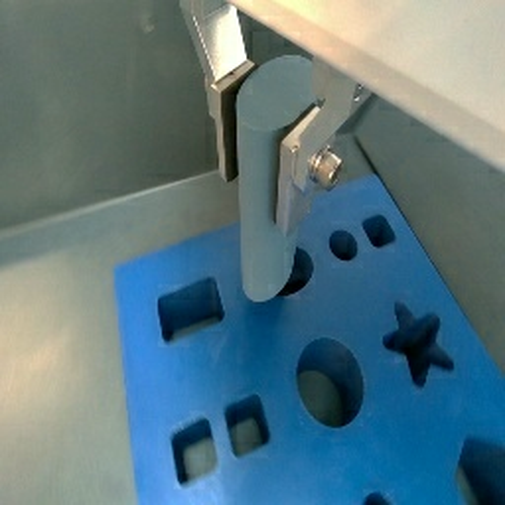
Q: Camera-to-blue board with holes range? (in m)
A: ~0.193 m
